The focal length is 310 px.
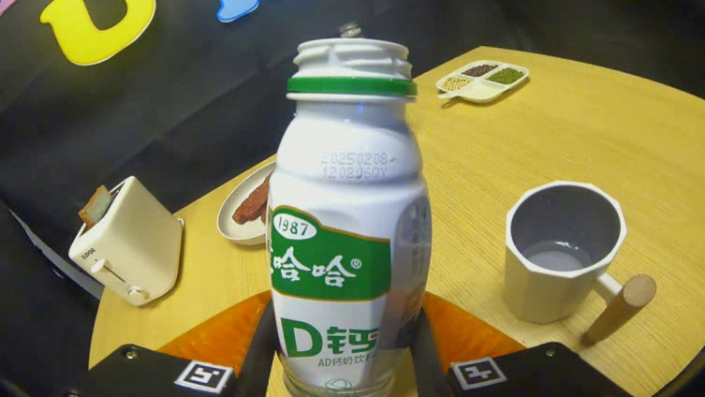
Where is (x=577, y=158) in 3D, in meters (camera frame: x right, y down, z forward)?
(0.288, -0.051, 0.313)

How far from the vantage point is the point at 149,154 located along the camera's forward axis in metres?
0.61

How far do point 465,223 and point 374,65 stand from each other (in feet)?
0.92

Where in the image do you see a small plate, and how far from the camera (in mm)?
[230,227], 459 mm

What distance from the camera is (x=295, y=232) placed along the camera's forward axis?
0.08 meters

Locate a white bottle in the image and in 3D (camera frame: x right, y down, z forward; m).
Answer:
[346,198], at (-0.001, 0.000, 0.078)

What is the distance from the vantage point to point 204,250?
0.47 metres

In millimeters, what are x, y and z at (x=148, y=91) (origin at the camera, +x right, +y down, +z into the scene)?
(-470, -271, 549)

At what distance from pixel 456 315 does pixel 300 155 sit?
3.86 inches

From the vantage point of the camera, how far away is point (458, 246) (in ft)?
0.98

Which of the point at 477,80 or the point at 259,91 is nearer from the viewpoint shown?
the point at 477,80

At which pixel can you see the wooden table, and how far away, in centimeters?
(580, 133), 33.6 centimeters

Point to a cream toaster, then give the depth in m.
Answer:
(129, 253), 0.334 m

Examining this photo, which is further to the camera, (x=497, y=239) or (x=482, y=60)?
(x=482, y=60)

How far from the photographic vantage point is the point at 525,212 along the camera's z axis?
0.18m

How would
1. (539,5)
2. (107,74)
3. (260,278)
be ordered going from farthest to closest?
(539,5) → (107,74) → (260,278)

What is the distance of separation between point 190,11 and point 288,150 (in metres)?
0.73

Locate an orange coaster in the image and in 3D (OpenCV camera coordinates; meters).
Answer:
[215,339], at (-0.050, 0.061, 0.095)

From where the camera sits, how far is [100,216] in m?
0.35

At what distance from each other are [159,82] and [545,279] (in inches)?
30.36

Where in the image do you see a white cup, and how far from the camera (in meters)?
(562, 255), 0.201 meters

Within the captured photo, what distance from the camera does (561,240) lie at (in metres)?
0.20

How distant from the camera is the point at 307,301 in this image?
0.296ft
